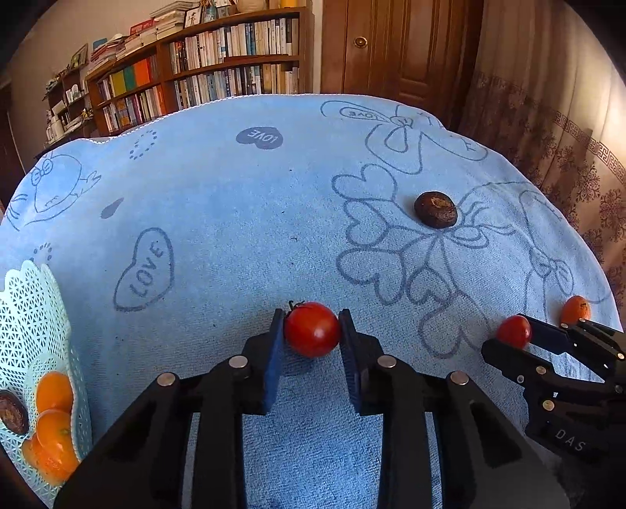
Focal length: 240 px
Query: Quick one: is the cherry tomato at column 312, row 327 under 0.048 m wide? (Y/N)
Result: Y.
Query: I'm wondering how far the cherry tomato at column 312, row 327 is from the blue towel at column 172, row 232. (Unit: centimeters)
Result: 15.0 cm.
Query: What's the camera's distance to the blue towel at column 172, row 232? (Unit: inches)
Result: 7.2 in.
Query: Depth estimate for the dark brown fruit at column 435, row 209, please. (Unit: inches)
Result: 7.4 in.
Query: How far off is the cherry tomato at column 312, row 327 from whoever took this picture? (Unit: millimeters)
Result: 107 mm.
